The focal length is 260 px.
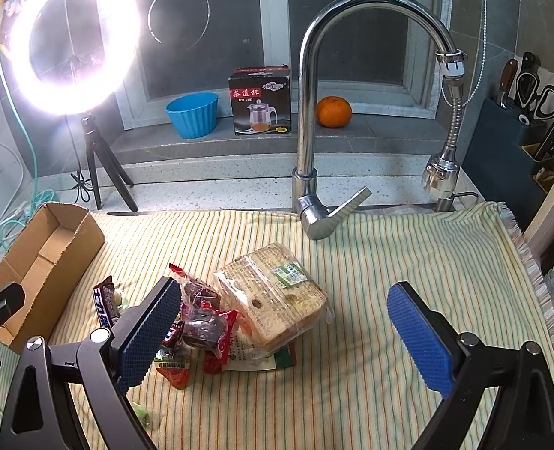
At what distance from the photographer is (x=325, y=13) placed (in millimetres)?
198

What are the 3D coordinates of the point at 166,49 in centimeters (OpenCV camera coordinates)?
(-25.4, -38.9, 45.7)

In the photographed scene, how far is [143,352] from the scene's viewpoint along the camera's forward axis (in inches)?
2.92

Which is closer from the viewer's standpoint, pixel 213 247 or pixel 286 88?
pixel 213 247

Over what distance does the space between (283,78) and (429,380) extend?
0.46m

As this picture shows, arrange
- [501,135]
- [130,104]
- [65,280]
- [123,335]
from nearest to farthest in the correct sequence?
[123,335]
[65,280]
[501,135]
[130,104]

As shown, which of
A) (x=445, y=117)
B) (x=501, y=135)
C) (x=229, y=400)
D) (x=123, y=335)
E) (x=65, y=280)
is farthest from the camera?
(x=445, y=117)

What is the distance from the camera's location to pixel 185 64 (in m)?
0.49

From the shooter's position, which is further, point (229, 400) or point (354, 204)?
point (354, 204)

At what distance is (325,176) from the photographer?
52.3 centimetres

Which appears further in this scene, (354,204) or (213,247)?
(213,247)

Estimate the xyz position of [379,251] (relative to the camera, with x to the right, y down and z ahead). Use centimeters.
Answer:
(14.0, 3.7, 34.2)

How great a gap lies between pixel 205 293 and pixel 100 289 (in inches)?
5.61

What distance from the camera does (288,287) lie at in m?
0.28

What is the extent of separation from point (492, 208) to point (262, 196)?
0.42m

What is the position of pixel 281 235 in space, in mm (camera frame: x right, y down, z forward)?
(6, 15, 376)

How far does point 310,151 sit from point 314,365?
0.26m

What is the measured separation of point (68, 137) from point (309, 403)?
2.291 ft

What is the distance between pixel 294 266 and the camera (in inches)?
11.66

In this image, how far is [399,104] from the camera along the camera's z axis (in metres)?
0.54

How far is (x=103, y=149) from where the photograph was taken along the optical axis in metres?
0.40

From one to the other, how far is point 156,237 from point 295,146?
30.4 centimetres

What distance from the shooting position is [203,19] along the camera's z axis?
41.7 cm
